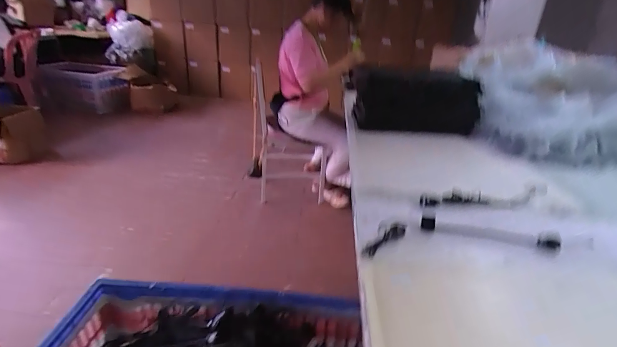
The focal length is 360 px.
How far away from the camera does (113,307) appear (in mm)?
943

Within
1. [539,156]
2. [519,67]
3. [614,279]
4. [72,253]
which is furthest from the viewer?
[72,253]

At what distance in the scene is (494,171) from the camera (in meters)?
1.136

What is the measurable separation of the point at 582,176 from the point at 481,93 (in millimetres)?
385

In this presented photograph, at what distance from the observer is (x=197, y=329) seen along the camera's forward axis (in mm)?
838

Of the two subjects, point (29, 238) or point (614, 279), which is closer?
point (614, 279)

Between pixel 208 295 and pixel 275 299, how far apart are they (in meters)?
0.174

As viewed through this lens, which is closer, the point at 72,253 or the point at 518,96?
the point at 518,96

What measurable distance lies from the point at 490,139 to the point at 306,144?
1120 millimetres

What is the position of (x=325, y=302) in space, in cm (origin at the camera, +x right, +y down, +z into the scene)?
(4.3, 33.5, 93.5)

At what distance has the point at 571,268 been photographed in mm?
587

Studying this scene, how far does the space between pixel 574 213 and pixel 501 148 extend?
0.383m

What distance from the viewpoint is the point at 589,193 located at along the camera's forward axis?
0.906 metres

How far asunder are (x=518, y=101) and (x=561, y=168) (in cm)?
26.0

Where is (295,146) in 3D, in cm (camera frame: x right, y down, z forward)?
(-8.1, -16.0, 219.2)

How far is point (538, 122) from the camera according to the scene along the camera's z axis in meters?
1.111

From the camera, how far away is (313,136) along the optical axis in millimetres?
2028

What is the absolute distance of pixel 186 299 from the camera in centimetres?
93.9

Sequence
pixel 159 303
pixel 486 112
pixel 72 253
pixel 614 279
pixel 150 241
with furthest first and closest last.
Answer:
1. pixel 150 241
2. pixel 72 253
3. pixel 486 112
4. pixel 159 303
5. pixel 614 279

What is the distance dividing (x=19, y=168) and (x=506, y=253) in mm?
2710

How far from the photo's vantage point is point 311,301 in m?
0.937

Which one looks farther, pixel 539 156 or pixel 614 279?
pixel 539 156

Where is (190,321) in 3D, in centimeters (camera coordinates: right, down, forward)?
(-29.3, 36.8, 89.6)
